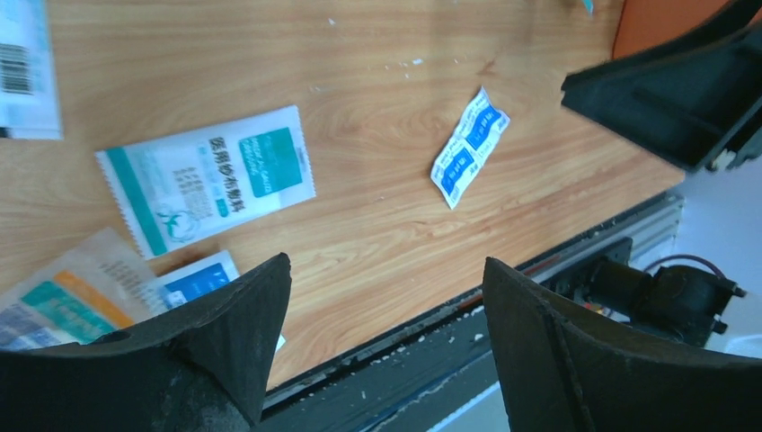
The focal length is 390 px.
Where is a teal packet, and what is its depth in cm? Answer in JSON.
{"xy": [199, 180], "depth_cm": 21.0}
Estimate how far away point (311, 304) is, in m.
0.278
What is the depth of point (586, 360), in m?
0.072
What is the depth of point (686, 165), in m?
0.205
